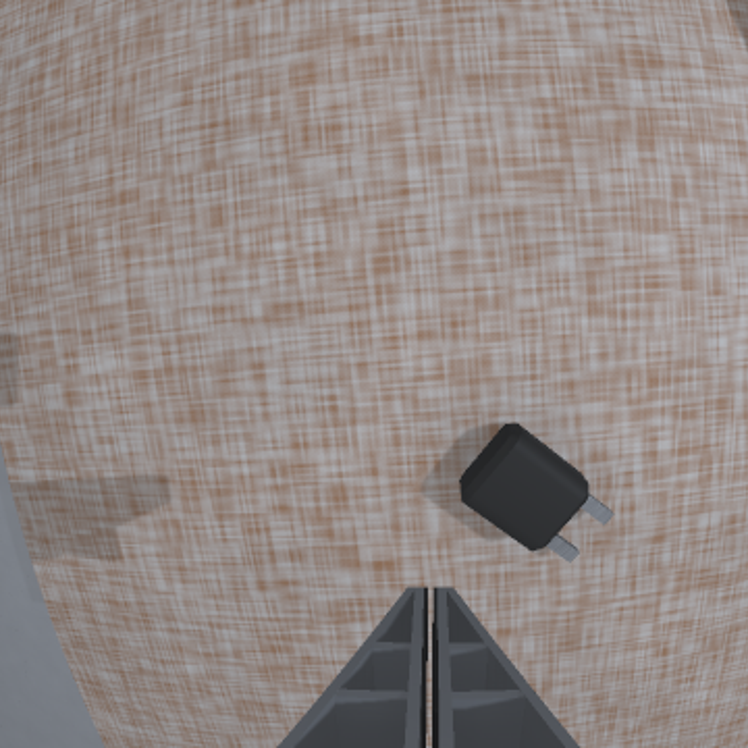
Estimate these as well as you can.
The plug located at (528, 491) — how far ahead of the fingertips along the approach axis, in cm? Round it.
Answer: 11 cm
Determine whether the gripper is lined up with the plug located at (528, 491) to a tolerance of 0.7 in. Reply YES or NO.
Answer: NO
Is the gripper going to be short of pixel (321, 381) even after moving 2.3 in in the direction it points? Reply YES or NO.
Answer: YES
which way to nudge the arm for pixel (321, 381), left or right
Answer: left
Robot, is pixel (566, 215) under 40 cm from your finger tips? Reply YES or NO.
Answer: YES
